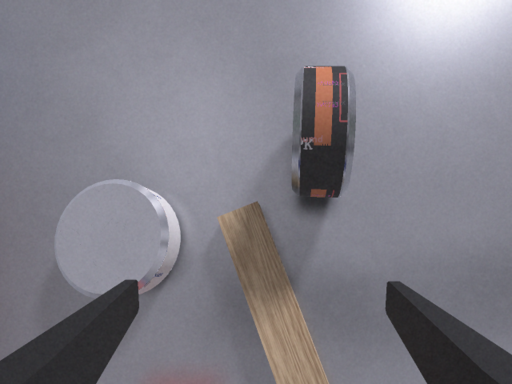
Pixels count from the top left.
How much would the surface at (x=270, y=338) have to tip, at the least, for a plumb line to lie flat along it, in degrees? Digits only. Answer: 90
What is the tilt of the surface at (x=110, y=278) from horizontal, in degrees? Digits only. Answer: 0
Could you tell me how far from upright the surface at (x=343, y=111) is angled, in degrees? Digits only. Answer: 86
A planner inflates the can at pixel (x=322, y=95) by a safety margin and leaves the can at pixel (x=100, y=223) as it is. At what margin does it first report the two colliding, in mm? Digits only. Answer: 90
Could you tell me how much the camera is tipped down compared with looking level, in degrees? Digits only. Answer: 77
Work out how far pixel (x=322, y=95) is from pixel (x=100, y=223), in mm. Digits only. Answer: 174
